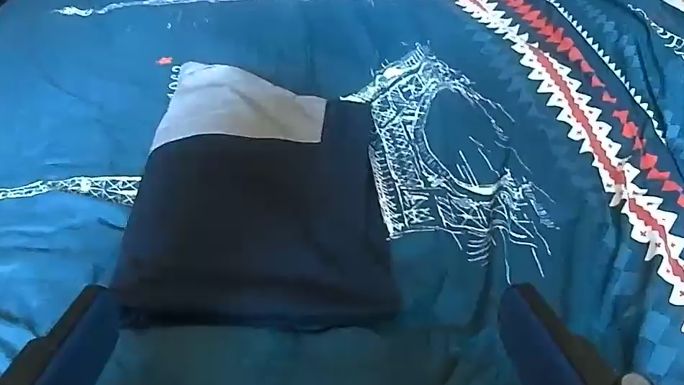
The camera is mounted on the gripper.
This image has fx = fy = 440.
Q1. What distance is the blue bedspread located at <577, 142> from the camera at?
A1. 49.0 centimeters

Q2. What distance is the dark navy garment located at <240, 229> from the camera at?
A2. 41.9 centimeters

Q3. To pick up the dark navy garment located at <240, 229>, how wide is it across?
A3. 26.5 centimeters

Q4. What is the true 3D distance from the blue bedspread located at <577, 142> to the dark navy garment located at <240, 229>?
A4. 43.1 centimeters

